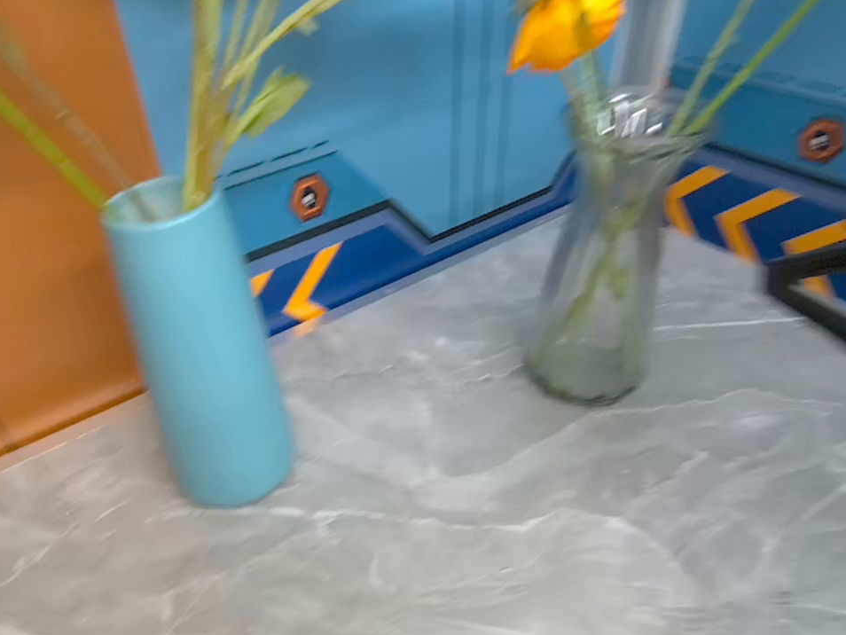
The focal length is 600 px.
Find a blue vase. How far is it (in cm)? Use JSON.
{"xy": [198, 331], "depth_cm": 36.9}
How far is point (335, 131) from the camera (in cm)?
57.8
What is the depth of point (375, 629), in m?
0.385
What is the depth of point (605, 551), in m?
0.413
